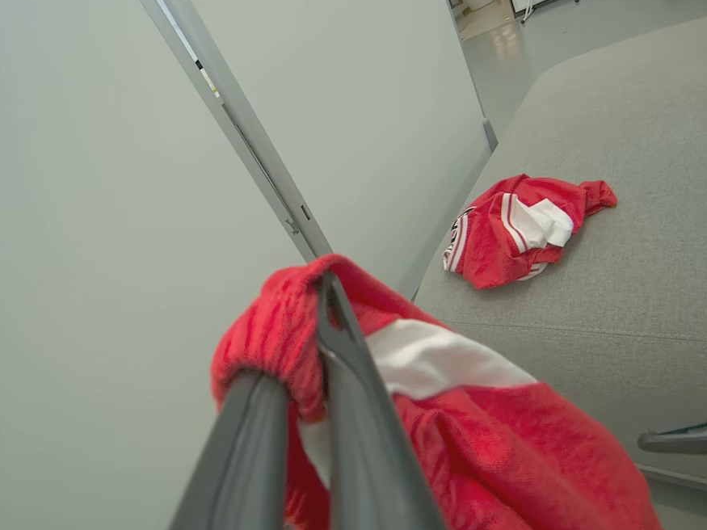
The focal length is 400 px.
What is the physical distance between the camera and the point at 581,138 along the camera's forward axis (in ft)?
2.605

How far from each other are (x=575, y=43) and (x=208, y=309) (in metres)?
3.244

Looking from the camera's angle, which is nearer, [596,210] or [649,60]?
[596,210]

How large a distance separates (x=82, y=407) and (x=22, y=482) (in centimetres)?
10.8

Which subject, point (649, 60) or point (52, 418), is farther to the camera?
point (649, 60)

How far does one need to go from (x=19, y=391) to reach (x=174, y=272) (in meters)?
0.257

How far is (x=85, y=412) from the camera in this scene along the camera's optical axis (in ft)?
1.603

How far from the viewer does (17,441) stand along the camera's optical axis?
0.426m

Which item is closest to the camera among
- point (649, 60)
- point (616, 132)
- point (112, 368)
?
point (112, 368)

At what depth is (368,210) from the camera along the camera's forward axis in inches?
38.75

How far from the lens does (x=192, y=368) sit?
616 millimetres

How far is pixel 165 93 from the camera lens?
58.0 cm

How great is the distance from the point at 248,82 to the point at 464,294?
1.769ft

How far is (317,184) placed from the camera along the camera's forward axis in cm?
85.2

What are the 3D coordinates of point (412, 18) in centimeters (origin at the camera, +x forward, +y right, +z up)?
(115.6, 17.1, 71.7)

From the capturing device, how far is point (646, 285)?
0.500m

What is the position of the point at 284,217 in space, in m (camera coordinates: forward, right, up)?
(0.777, -0.139, 0.096)

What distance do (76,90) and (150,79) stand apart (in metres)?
0.118

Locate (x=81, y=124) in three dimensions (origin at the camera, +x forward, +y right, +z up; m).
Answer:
(0.478, -0.366, 0.191)

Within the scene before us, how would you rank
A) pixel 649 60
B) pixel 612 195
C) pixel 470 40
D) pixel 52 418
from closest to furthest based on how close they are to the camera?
pixel 52 418, pixel 612 195, pixel 649 60, pixel 470 40

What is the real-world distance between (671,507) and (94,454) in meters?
0.824

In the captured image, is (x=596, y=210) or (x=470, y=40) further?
(x=470, y=40)

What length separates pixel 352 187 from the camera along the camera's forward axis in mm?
942
